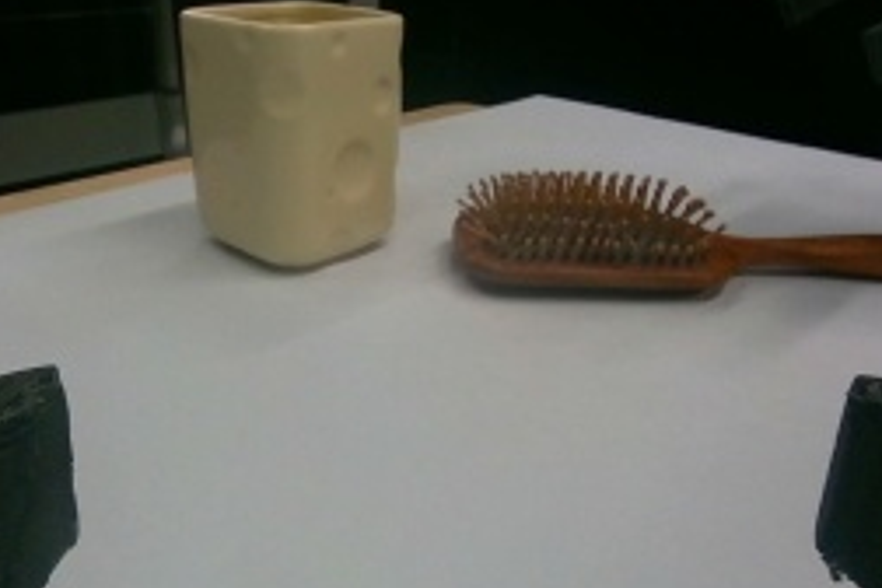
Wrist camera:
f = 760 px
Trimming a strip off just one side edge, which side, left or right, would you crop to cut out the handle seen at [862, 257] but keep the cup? right
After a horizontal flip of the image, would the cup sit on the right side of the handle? yes
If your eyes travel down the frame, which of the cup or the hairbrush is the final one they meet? the hairbrush
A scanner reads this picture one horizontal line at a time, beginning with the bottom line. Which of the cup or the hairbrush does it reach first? the hairbrush
